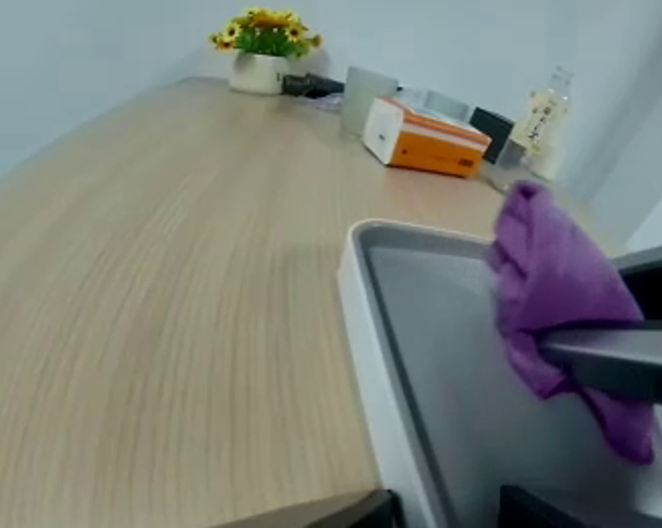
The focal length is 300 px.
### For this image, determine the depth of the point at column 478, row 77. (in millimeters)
745 mm

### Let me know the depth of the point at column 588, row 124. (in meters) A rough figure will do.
0.78 m

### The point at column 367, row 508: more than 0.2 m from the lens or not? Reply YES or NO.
NO

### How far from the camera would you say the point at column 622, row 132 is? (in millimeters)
767 mm

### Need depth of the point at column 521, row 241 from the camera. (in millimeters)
125 mm

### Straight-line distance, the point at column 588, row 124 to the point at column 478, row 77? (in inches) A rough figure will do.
17 in

